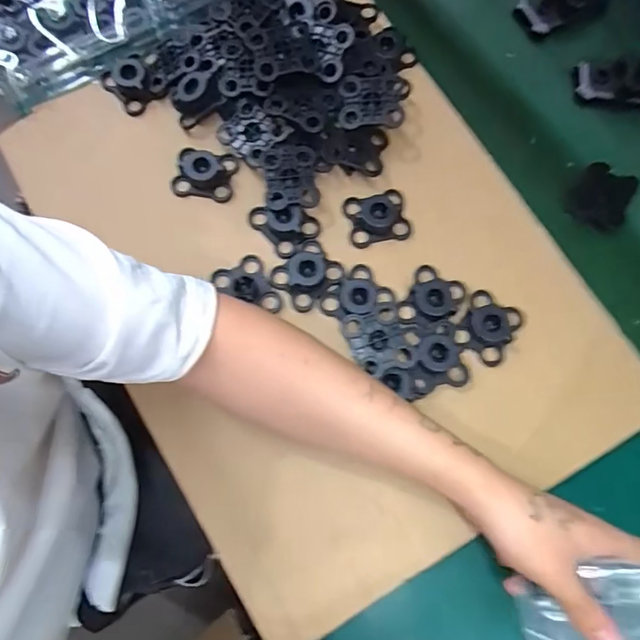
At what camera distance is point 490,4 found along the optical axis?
550 mm

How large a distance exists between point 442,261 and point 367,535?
249 mm

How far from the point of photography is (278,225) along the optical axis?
0.423 m

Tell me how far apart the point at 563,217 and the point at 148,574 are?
0.565 metres

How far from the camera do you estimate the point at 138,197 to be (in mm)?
446

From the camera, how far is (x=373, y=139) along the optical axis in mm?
447

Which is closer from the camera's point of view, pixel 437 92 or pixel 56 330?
pixel 56 330

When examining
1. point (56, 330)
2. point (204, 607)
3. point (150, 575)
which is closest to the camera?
point (56, 330)

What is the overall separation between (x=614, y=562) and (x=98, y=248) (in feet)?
1.266

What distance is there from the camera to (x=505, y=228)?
44.2cm

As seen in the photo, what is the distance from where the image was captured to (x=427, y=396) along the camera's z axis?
403 millimetres

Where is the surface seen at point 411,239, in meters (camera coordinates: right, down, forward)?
(0.086, -0.076, 0.441)

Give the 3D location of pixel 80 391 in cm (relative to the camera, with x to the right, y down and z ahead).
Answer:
(-24.8, 7.5, 46.9)

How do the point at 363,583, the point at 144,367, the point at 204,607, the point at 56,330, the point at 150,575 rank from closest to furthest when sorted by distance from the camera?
the point at 56,330 → the point at 144,367 → the point at 363,583 → the point at 150,575 → the point at 204,607

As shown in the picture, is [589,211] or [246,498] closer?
[246,498]

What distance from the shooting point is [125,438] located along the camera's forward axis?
47.0 cm

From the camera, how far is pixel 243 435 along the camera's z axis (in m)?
0.383

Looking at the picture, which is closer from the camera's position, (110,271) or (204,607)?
(110,271)

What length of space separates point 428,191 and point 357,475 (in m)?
0.277

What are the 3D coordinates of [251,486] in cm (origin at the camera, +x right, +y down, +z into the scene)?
(-5.7, 14.0, 38.0)

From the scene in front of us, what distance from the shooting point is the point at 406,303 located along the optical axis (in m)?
0.421

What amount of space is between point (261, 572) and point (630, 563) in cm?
26.2

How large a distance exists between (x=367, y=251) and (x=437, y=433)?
190 mm
